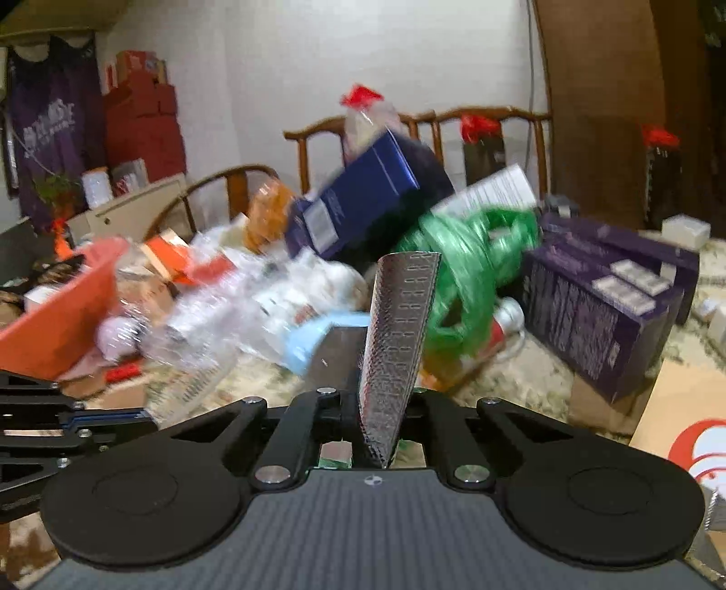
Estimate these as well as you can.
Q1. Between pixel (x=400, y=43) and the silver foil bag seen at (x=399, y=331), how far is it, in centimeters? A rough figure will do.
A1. 143cm

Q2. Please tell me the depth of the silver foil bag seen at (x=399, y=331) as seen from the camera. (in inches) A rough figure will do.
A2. 3in

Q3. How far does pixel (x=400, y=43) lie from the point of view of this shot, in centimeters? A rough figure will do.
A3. 109cm

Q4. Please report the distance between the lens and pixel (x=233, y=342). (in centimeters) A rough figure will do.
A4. 28cm

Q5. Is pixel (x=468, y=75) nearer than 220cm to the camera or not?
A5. Yes

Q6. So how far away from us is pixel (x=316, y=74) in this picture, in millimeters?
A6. 1205mm

